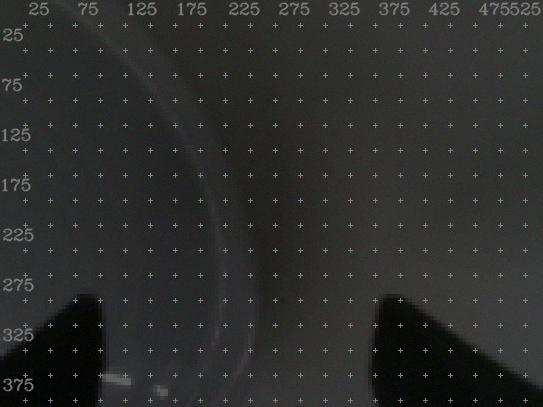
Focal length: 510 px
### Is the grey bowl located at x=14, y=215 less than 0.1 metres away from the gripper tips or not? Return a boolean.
True

